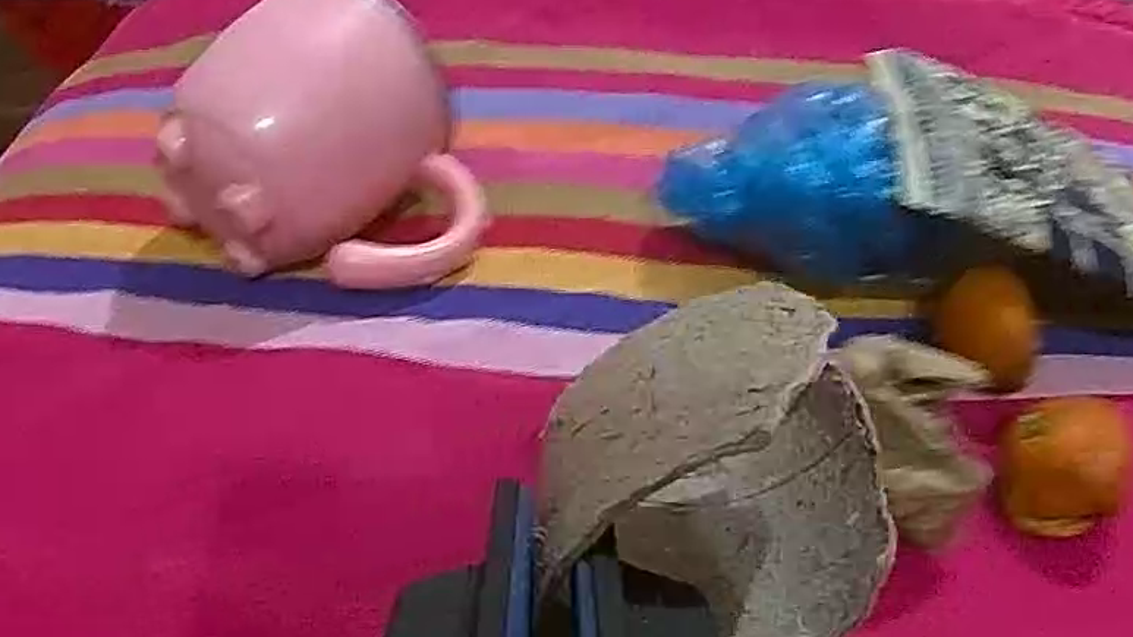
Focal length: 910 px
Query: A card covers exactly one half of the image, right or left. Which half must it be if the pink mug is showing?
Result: right
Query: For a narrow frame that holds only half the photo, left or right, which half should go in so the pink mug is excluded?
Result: right
